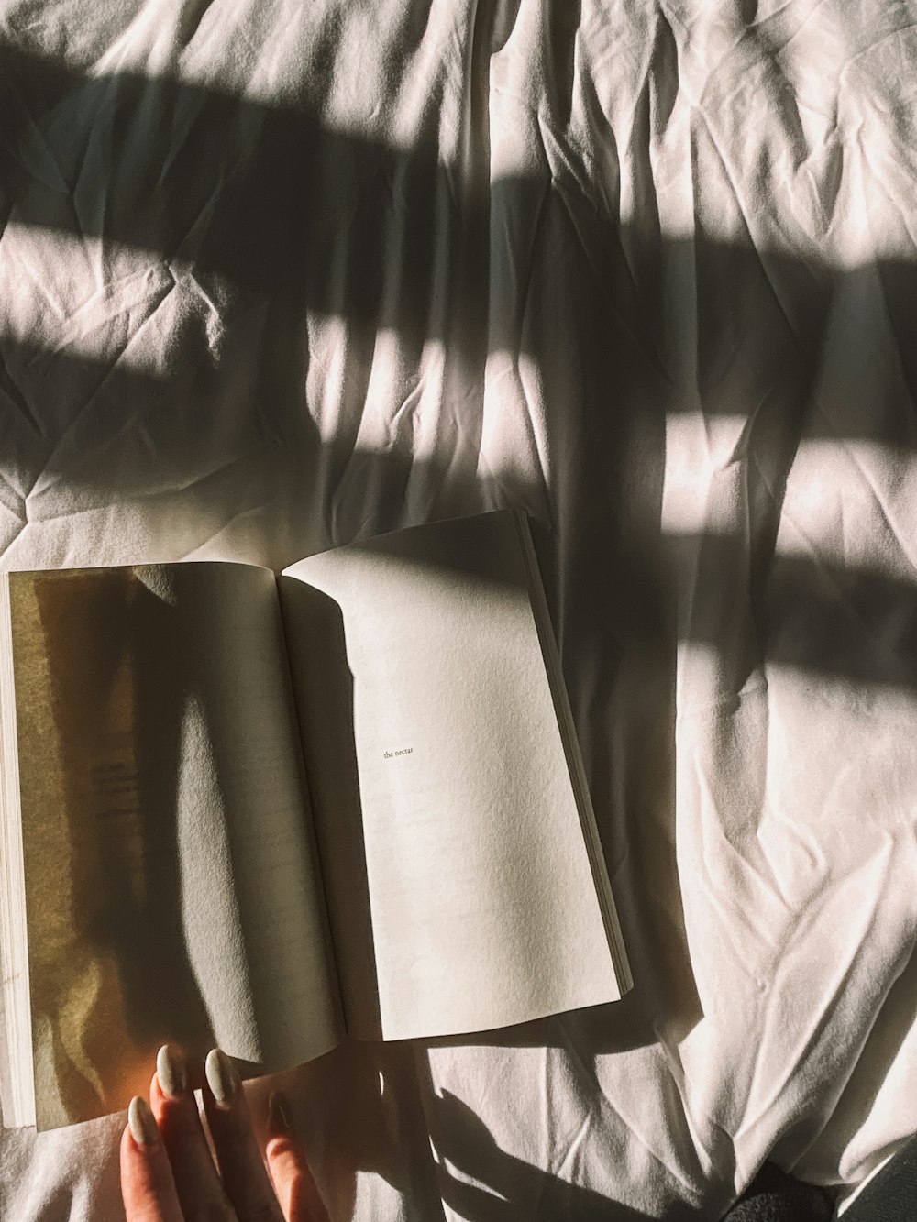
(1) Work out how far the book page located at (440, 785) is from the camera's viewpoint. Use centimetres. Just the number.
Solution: 62.1
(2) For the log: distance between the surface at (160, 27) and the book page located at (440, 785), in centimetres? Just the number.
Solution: 35.5
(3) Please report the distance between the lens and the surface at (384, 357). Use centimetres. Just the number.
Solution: 67.4
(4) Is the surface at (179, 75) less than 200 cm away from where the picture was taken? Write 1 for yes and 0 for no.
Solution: 1
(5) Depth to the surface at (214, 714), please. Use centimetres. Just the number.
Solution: 61.5
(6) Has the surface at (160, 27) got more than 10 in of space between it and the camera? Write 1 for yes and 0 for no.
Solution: 1
